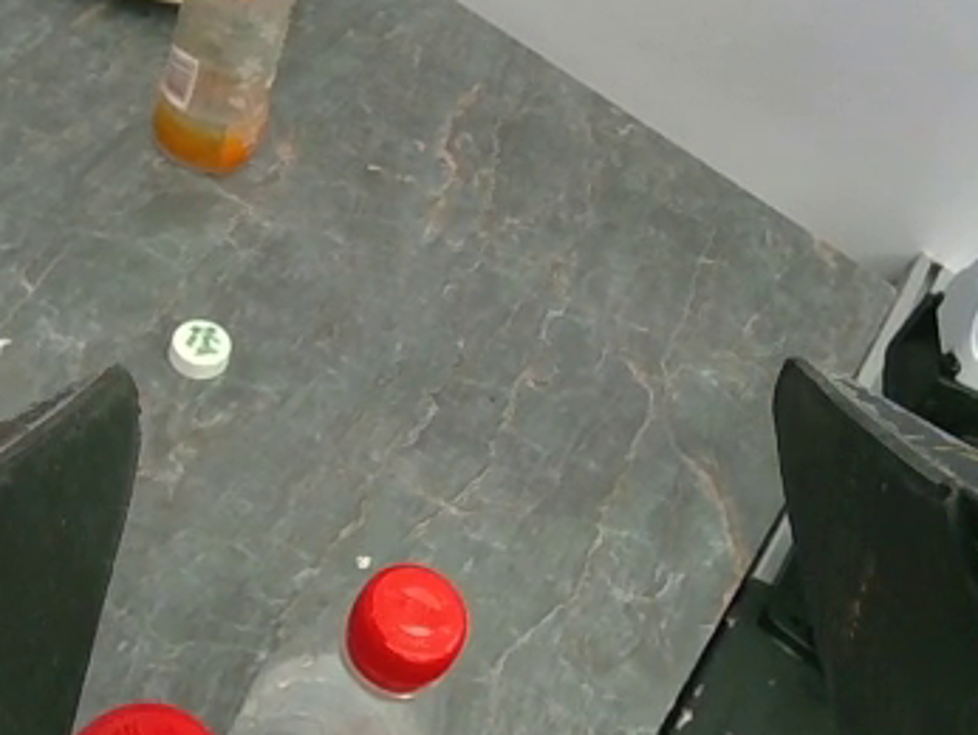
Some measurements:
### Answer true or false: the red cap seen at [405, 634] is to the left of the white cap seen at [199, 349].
False.

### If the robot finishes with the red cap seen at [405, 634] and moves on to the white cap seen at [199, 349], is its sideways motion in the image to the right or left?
Left.

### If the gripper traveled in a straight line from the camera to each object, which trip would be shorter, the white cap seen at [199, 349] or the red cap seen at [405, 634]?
The red cap.

